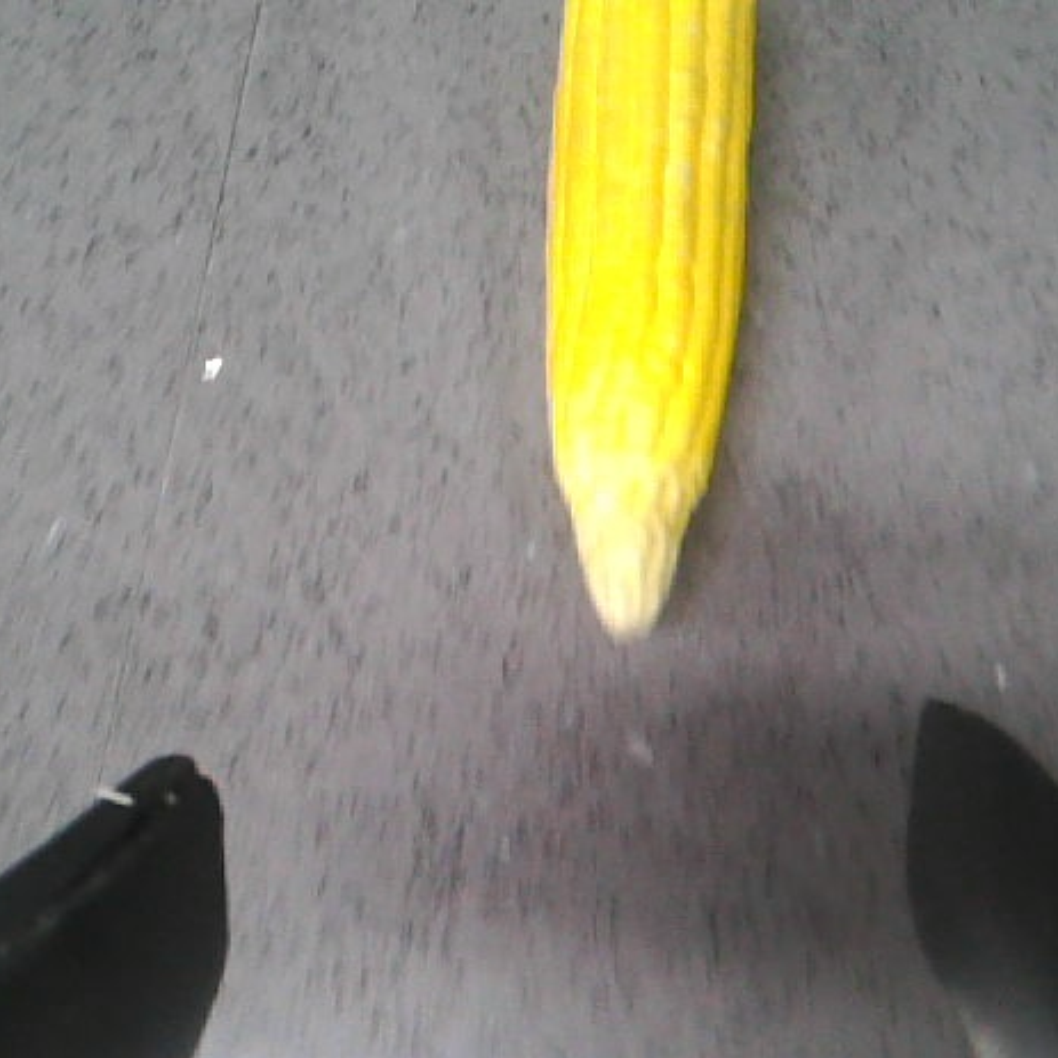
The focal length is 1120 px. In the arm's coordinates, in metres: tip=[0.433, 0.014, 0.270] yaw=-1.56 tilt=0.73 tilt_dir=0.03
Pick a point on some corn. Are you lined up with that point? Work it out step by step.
Corn: at (654, 90)
Where the gripper would land if lowered straight down: (591, 899)
Error right in the image ≈ 0.020 m
Error up in the image ≈ 0.179 m
Image right, in the arm's axes = (cos(yaw), sin(yaw)) = (cos(-1.56), sin(-1.56)) = (0.011, -1.000)
Image up, in the arm's axes = (-sin(yaw), cos(yaw)) = (1.000, 0.011)
Move = error right × image right + error up × image up = 0.020 × (0.011, -1.000) + 0.179 × (1.000, 0.011) = (0.179, -0.018) m
New position = tip + move = (0.433, 0.014) + (0.179, -0.018) = (0.612, -0.004) m
Distance to move = √(0.179² + (-0.018)²) = 0.180 m
Lined up (within 0.02 m)? 0.180 ≥ 0.02, so no
